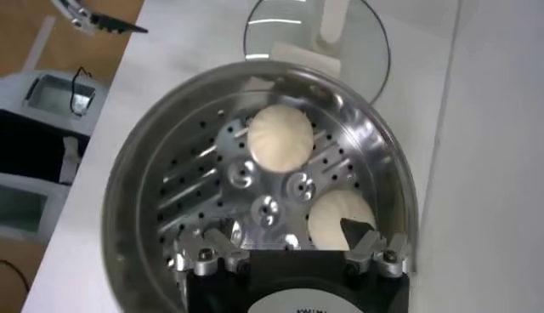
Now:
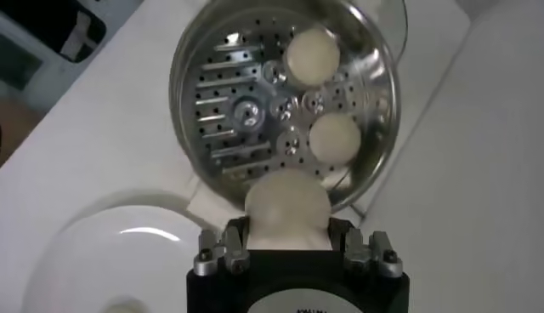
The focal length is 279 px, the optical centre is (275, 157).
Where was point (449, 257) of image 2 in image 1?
out of view
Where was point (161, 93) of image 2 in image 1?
hidden
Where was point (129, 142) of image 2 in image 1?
hidden
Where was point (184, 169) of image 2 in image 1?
hidden
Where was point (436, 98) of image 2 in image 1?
[449, 96]
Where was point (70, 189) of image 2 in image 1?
out of view
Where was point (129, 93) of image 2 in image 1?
hidden
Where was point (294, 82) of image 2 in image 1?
[269, 174]
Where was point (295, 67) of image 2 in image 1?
[262, 161]
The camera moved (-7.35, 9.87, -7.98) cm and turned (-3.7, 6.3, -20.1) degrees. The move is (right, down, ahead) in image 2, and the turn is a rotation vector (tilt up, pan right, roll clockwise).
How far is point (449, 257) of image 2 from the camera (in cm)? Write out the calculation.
In image 1: out of view, so can't triangulate
Depth by eye ≈ 49.9 cm
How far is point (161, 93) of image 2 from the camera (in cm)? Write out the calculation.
In image 1: hidden, so can't triangulate
Depth by eye ≈ 50.2 cm
